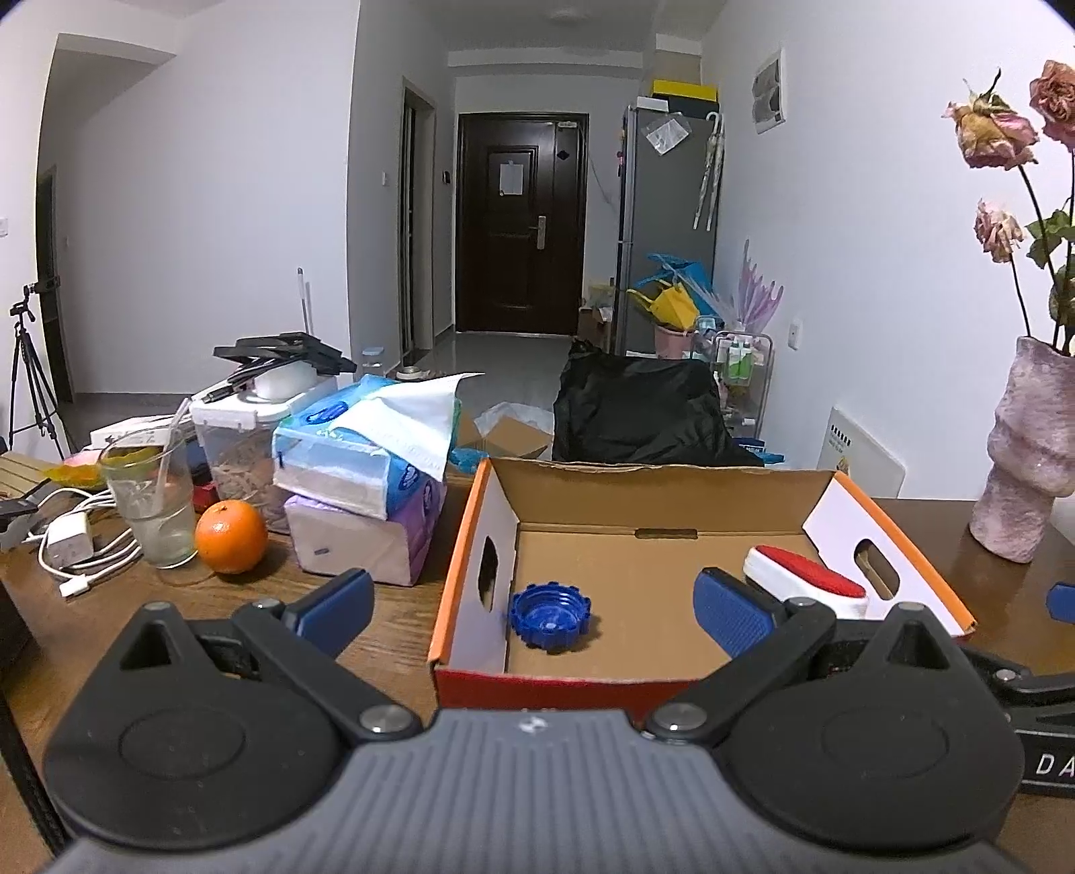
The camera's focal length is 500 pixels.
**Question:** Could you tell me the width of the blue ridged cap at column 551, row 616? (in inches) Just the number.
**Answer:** 2.1

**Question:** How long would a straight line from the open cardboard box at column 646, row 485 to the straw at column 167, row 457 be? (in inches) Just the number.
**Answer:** 15.9

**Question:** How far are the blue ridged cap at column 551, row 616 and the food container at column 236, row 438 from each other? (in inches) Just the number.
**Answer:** 11.4

